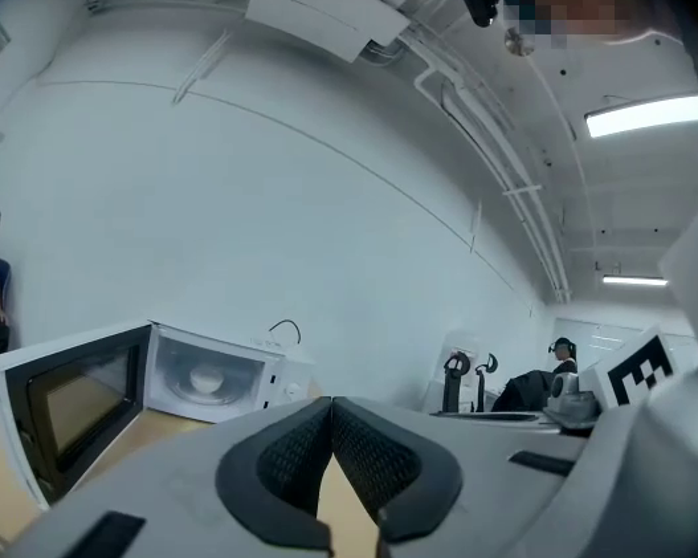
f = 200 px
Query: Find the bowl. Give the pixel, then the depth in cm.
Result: x=207, y=379, 41.8 cm
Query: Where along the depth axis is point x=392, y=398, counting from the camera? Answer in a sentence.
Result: The estimated depth of point x=392, y=398 from the camera is 131.0 cm.
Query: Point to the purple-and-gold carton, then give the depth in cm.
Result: This photo doesn't show any purple-and-gold carton.
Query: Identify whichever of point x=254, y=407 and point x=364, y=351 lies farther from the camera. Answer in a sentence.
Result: From the camera's viewpoint, the farther of point x=254, y=407 and point x=364, y=351 is point x=364, y=351.
